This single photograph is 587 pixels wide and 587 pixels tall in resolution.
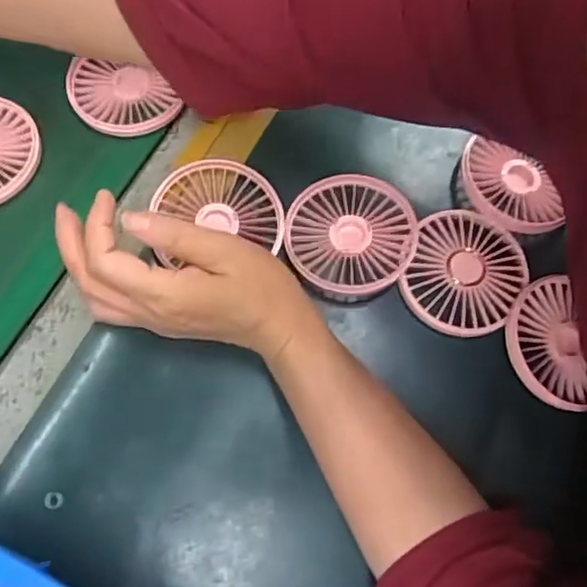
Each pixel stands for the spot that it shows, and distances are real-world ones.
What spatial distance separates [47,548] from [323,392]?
182 mm

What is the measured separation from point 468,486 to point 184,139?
0.977 ft

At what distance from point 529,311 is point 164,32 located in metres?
0.29

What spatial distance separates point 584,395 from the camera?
15.64 inches

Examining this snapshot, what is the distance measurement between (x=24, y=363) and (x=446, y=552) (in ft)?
0.89

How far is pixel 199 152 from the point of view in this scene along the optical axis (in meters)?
0.44

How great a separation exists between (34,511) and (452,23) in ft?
1.11

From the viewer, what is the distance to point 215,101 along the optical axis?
1.320 feet

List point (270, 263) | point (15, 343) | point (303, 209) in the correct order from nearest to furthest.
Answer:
1. point (270, 263)
2. point (15, 343)
3. point (303, 209)

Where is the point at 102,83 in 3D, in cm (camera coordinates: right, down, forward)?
(-14.2, -15.6, 45.2)

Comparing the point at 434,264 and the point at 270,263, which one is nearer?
the point at 270,263

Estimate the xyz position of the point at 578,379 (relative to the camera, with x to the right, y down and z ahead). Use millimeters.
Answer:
(188, 57, 402)

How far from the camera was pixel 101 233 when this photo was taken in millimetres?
332

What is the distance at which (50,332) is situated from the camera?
390mm

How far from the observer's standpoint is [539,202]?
0.43 m

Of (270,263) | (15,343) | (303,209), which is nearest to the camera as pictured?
(270,263)

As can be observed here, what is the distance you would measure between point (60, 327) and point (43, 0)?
0.21 meters

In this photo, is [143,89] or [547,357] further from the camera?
[143,89]

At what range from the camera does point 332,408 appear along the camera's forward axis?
338 mm

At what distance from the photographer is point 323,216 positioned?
1.400 ft

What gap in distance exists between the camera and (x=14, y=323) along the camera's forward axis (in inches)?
15.88

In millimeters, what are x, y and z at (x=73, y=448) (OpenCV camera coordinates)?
(-133, 93, 367)

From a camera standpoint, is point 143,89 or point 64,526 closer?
point 64,526
